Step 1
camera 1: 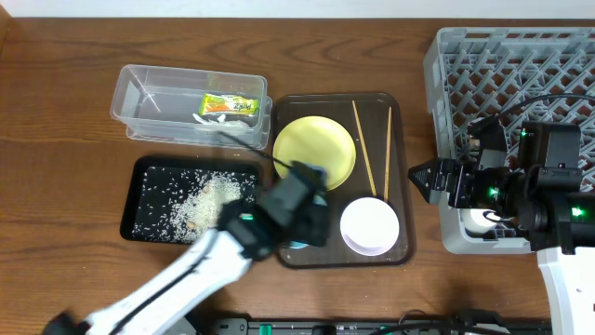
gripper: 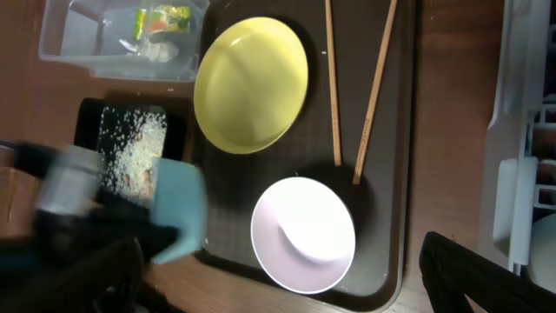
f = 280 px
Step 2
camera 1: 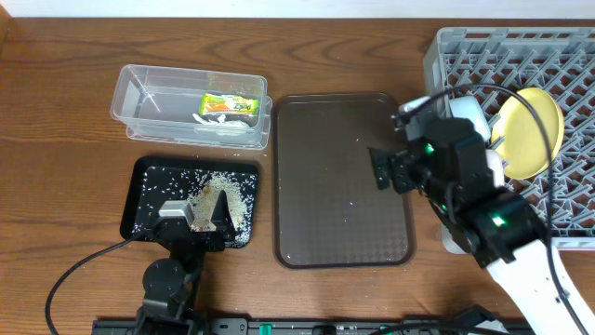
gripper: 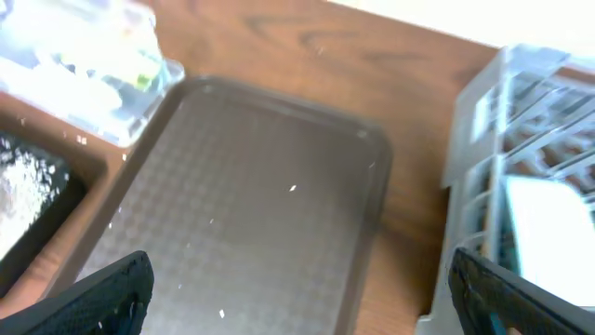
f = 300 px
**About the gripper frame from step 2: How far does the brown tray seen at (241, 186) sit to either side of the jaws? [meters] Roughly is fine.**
About 0.07 m left.

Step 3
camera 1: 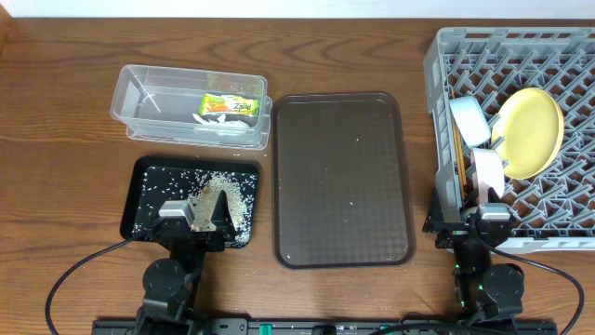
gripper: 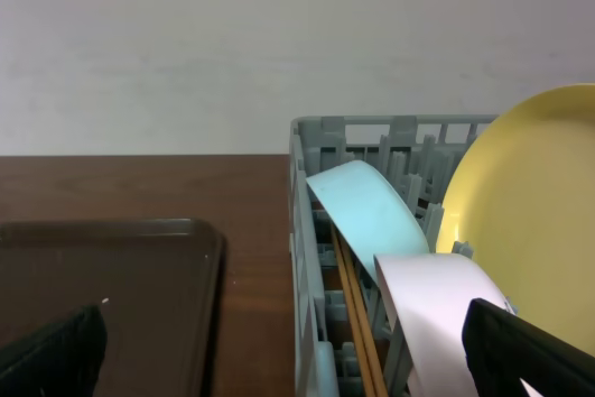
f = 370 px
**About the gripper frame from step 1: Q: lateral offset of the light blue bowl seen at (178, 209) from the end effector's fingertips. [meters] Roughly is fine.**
It's 0.10 m left.

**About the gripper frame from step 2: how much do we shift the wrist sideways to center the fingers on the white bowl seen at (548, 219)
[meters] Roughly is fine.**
Maybe 0.20 m right.

